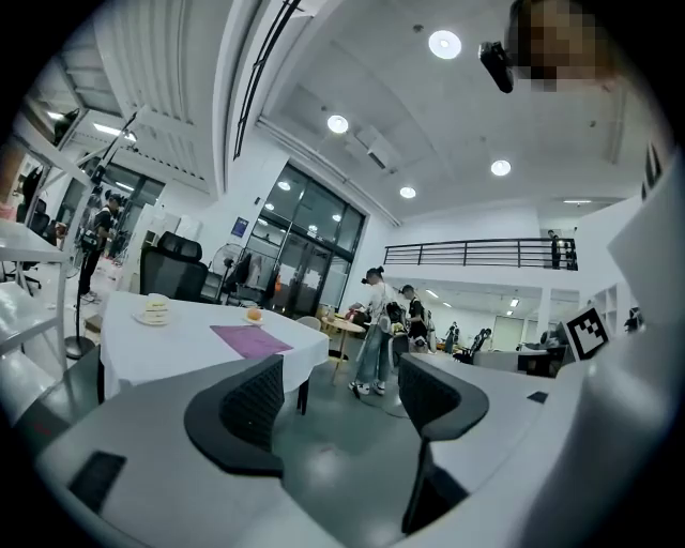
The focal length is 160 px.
pixel (352, 261) vs pixel (294, 238) closest:
Pixel (294, 238).
direct distance pixel (294, 238)–pixel (243, 306):
2.38 m.
distance between pixel (352, 261) and pixel (253, 300):
3.60 m.
